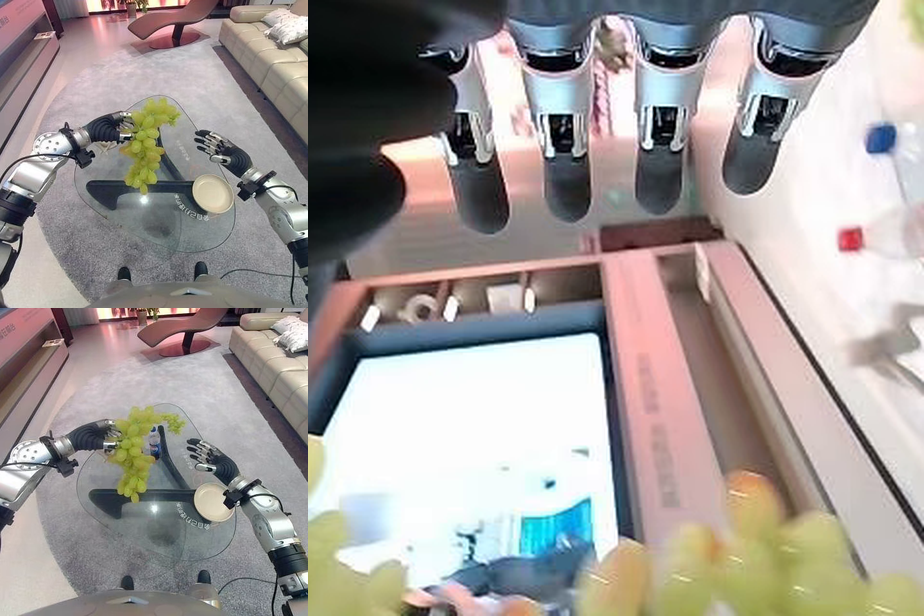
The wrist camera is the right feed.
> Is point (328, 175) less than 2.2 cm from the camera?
no
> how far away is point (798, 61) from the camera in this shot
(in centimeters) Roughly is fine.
12 cm
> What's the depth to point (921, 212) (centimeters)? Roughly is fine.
61 cm
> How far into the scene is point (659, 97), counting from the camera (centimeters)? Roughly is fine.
14 cm
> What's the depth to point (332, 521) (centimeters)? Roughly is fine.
19 cm
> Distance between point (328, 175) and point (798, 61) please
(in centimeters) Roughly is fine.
9 cm
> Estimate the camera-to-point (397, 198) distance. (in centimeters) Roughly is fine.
7 cm
